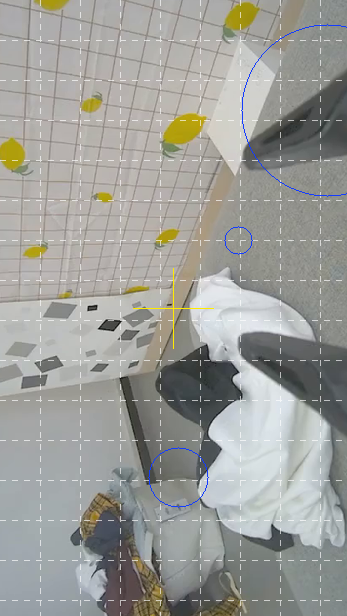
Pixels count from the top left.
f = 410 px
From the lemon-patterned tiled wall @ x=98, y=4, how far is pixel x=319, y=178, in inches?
My estimate is 24.0 inches.
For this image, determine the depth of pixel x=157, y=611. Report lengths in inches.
Around 50.6 inches.
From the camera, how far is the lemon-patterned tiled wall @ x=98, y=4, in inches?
Close to 26.8 inches.
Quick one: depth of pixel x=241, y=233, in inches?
Somewhere near 17.8 inches.
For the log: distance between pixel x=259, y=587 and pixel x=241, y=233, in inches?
50.4 inches or so.
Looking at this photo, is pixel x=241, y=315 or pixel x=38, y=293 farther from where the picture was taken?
pixel x=38, y=293
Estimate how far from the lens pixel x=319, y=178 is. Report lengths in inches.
It's roughly 12.7 inches from the lens.
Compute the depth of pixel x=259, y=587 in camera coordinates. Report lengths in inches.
It's 51.4 inches away.
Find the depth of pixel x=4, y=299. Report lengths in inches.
Approximately 47.2 inches.
